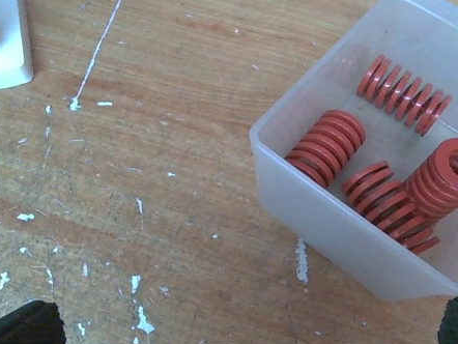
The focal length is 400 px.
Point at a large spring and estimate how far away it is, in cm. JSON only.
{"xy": [397, 94], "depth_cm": 24.7}
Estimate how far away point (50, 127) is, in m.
0.249
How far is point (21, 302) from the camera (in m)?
0.202
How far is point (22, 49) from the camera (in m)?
0.257
